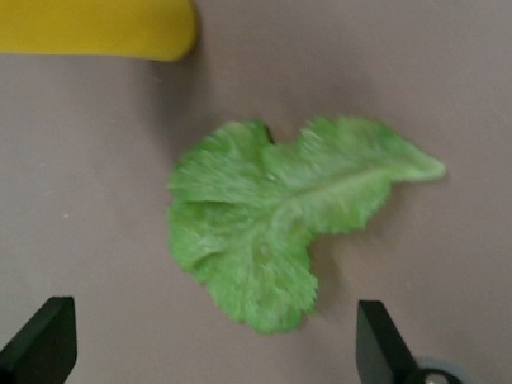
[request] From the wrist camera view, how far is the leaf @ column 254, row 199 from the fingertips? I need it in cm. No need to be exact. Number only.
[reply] 12
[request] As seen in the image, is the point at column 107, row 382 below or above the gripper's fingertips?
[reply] below
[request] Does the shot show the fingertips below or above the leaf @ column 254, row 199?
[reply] below
